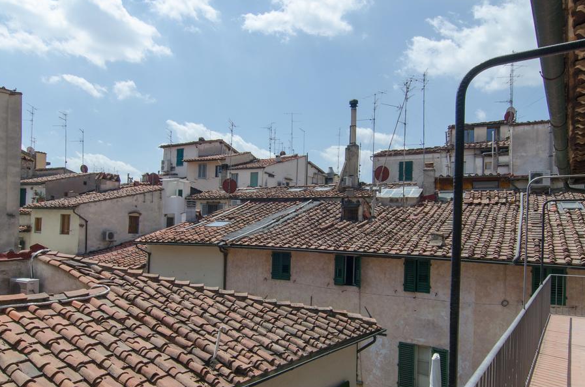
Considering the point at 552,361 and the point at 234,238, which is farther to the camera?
the point at 234,238

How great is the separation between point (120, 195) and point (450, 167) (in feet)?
68.8

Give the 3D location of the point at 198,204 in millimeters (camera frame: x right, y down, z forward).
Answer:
(-5992, 718, 29201)

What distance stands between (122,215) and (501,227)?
824 inches

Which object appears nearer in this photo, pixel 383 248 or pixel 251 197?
pixel 383 248

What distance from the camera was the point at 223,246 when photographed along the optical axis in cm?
1605

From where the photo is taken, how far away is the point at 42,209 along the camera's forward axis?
87.8ft

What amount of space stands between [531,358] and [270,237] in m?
11.1

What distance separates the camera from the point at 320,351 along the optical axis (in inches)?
280

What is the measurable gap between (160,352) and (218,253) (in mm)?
11063

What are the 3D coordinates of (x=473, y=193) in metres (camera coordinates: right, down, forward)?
(7.29, 0.01, 18.57)

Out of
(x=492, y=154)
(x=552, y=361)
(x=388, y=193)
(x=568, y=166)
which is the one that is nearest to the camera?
(x=552, y=361)

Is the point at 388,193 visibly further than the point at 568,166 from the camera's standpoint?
Yes

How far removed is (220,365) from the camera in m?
5.66

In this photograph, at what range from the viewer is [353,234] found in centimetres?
1547

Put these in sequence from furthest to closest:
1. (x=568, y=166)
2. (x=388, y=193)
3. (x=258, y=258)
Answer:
(x=388, y=193) → (x=258, y=258) → (x=568, y=166)

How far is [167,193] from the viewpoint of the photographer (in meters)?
29.6

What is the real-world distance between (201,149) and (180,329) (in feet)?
116

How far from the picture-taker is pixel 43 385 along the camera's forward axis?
4.41 m

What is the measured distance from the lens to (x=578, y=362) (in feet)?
20.3

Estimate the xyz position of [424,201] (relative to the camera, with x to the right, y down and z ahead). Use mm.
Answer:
(5366, 355, 18764)

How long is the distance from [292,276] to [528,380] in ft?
34.2

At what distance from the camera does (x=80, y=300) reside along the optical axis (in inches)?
265
